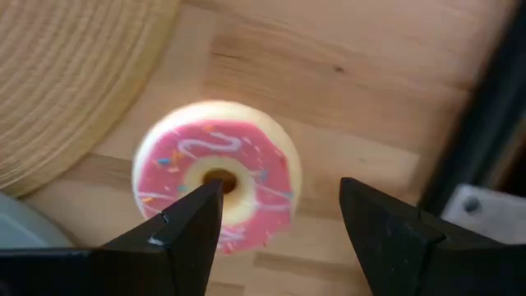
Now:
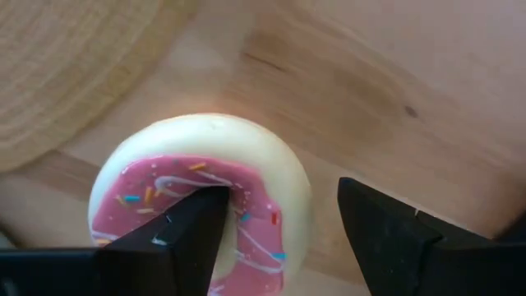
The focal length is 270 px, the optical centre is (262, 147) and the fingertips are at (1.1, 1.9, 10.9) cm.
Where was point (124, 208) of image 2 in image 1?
[159, 169]
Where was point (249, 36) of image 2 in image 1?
[213, 40]
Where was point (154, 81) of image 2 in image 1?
[152, 86]
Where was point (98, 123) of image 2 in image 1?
[117, 126]
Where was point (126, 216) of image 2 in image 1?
[161, 176]
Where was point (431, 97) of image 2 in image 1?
[352, 56]
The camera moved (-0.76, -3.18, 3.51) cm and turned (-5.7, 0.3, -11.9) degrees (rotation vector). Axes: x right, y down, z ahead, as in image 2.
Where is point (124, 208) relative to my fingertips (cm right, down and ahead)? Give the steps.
Same point in image 1: (159, 169)
Lens distortion: small
Without the rotation = (159, 169) rotated by (5.7, -0.3, 11.9) degrees = (158, 120)
Parallax in y = 120 - 208 = -88 px
Pixels from centre = 120 - 147 = -27 px
Depth = (focal length * move down - pixels from centre * move ahead) / parallax = (270 * (-3.18) - (-27) * 3.51) / (-88) = (-858.6 - (-94.77)) / (-88) = -763.83 / (-88) = 8.7 cm
Right of the camera = (x - centre x) * depth / focal length = (124 - 262) * 8.7 / 270 = -4.4 cm
Down from the camera = (y - centre y) * depth / focal length = (208 - 147) * 8.7 / 270 = 2.0 cm
From the fingertips = (right, down, depth) - fingertips = (-4.4, 2.0, 8.7) - (1.1, 1.9, 10.9) = (-5.5, 0.1, -2.2) cm
If I closed now, would that point be between the fingertips? no
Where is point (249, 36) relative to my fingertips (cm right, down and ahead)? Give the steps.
Same point in image 1: (213, 40)
Lens distortion: small
Without the rotation = (213, 40) rotated by (5.7, -0.3, 11.9) degrees = (236, -1)
Parallax in y = -1 - 36 = -37 px
Pixels from centre = -1 - 147 = -148 px
Depth = (focal length * move down - pixels from centre * move ahead) / parallax = (270 * (-3.18) - (-148) * 3.51) / (-37) = (-858.6 - (-519.48)) / (-37) = -339.12 / (-37) = 9.2 cm
Right of the camera = (x - centre x) * depth / focal length = (249 - 262) * 9.2 / 270 = -0.4 cm
Down from the camera = (y - centre y) * depth / focal length = (36 - 147) * 9.2 / 270 = -3.8 cm
From the fingertips = (right, down, depth) - fingertips = (-0.4, -3.8, 9.2) - (1.1, 1.9, 10.9) = (-1.5, -5.7, -1.7) cm
If I closed now, would that point be between the fingertips? no
